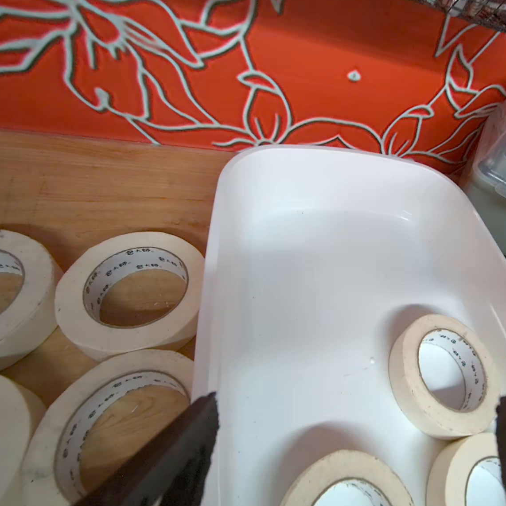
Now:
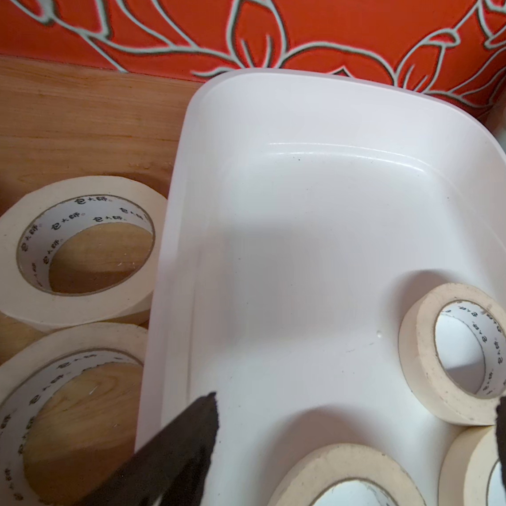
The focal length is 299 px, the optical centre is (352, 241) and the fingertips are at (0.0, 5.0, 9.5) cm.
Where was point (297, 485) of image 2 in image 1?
[305, 483]
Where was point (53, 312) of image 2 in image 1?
[111, 341]
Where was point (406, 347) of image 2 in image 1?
[395, 371]
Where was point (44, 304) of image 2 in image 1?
[104, 335]
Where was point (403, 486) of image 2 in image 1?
[393, 485]
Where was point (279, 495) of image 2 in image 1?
[290, 491]
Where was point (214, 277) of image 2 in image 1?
[234, 311]
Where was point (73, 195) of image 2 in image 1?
[125, 247]
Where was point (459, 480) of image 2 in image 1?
[442, 482]
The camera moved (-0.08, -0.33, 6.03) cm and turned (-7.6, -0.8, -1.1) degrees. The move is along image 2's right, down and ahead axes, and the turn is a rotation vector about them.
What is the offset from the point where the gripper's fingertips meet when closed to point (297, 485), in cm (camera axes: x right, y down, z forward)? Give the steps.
In image 1: (305, 483)
Lens distortion: small
Without the rotation = (305, 483) rotated by (7.6, 0.8, 1.1) degrees = (309, 422)
Disparity in y = 422 − 485 = -63 px
Pixels from centre = 422 − 241 = 181 px
Depth = (focal length × move down − pixels from centre × move ahead) ÷ disparity = (299 × (-0.33) − 181 × 6.03) ÷ (-63) = (-98.67 − 1091.43) ÷ (-63) = -1190.1 ÷ (-63) = 18.9 cm
Right of the camera ≈ -3.5 cm
Down from the camera ≈ 14.6 cm
Offset = (right, down, depth) − fingertips = (-3.5, 14.6, 18.9) − (0.0, 5.0, 9.5) = (-3.5, 9.6, 9.4) cm
Between the fingers? no
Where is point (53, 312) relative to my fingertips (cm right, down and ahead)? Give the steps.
In image 1: (111, 341)
Lens distortion: small
Without the rotation = (111, 341) rotated by (7.6, 0.8, 1.1) degrees = (124, 293)
Disparity in x = 124 − 53 = 71 px
Pixels from centre = 124 − 352 = -228 px
Depth = (focal length × move right − pixels from centre × move ahead) ÷ disparity = (299 × (-0.08) − (-228) × 6.03) ÷ 71 = (-23.92 − (-1374.84)) ÷ 71 = 1350.92 ÷ 71 = 19.0 cm
Right of the camera ≈ -19.1 cm
Down from the camera ≈ 4.3 cm
Offset = (right, down, depth) − fingertips = (-19.1, 4.3, 19.0) − (0.0, 5.0, 9.5) = (-19.1, -0.7, 9.5) cm
Between the fingers? no
